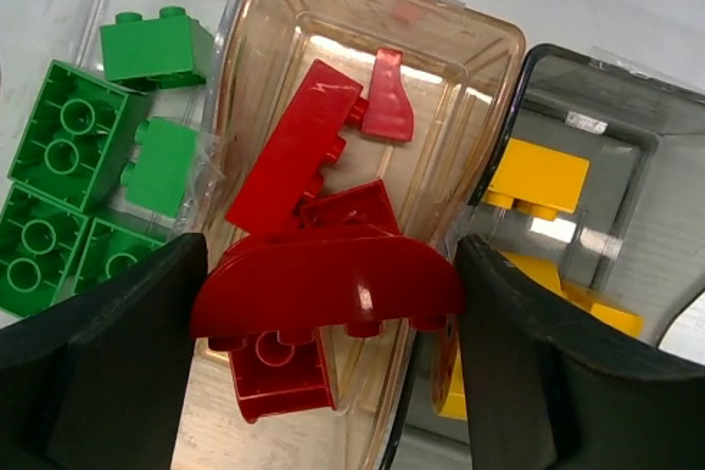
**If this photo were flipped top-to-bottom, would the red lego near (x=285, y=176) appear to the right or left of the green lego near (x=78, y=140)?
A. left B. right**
B.

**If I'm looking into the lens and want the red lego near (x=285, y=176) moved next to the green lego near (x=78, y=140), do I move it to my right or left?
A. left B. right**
B.

